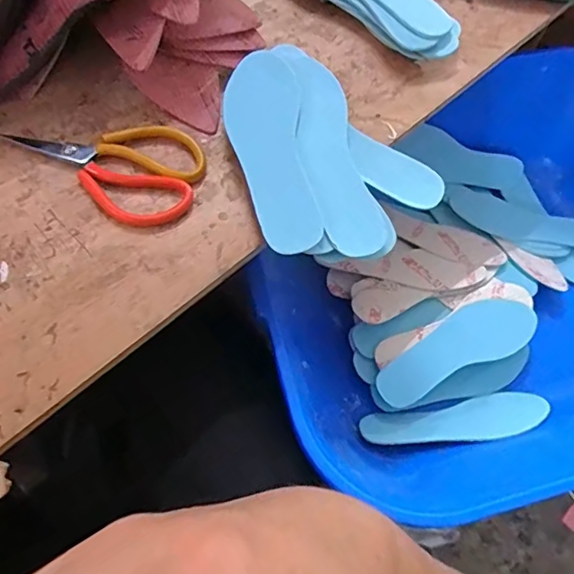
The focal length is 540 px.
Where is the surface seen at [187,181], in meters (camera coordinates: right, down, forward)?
(-0.091, -0.097, 0.480)

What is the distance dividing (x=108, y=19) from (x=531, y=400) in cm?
62.1

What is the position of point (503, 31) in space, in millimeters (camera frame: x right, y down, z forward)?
(248, -293, 599)

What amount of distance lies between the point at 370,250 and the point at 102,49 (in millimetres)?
322

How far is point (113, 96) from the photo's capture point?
52.9cm

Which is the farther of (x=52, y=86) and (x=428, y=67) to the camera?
(x=428, y=67)

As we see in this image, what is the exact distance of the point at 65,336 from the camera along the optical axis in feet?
1.362

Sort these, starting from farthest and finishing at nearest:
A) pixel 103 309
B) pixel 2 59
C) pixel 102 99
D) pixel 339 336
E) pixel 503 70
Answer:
pixel 503 70, pixel 339 336, pixel 102 99, pixel 2 59, pixel 103 309

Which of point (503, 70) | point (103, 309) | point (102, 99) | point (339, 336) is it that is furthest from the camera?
point (503, 70)

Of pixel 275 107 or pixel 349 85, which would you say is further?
pixel 349 85

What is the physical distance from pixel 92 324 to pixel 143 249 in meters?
0.076

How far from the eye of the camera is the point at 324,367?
639 millimetres

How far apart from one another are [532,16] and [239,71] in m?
0.369

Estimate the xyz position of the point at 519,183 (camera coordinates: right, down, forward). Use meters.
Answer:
(0.348, -0.157, 0.802)

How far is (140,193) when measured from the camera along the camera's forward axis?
47.6 cm

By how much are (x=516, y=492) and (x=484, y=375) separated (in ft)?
0.663

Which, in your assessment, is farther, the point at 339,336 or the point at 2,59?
the point at 339,336

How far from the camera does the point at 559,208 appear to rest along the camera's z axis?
0.818m

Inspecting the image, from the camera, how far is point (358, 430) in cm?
64.3

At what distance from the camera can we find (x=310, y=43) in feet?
1.901

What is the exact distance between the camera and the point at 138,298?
0.434 meters

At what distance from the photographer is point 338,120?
0.493 metres

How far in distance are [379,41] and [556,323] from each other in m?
0.442
